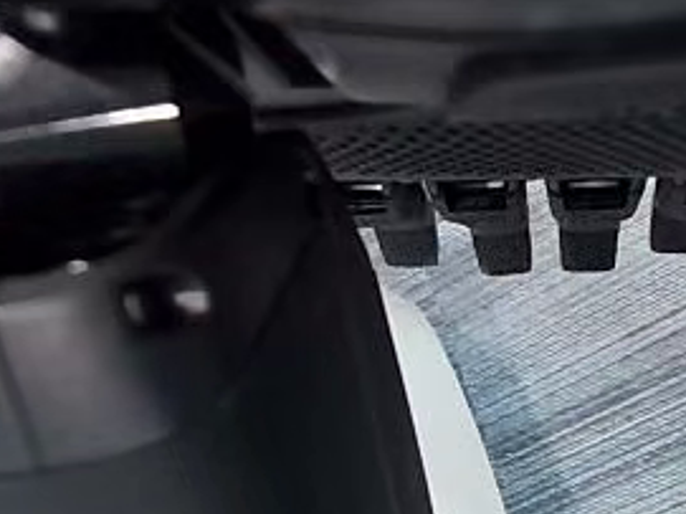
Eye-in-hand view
<question>Estimate the distance from the camera to the surface at x=682, y=507. Use meters. Answer in a sentence.</question>
<answer>It's 0.523 meters away.</answer>
<question>Quick one: depth of the surface at x=39, y=94 in meters? Tell me briefly.</question>
<answer>Roughly 0.053 meters from the viewpoint.</answer>
<question>From the camera, how far is the surface at x=661, y=31 in meters? Tell me briefly.</question>
<answer>About 0.048 meters.</answer>
<question>If I drew a straight line from the surface at x=272, y=469 to the surface at x=39, y=94, how long would it be in meters? Answer in a sentence.</question>
<answer>That's roughly 0.027 meters.</answer>
<question>Taking depth into account, what's the distance between the surface at x=682, y=507 and the surface at x=8, y=436 in meters? Tell me briefly.</question>
<answer>Straight line: 0.577 meters.</answer>
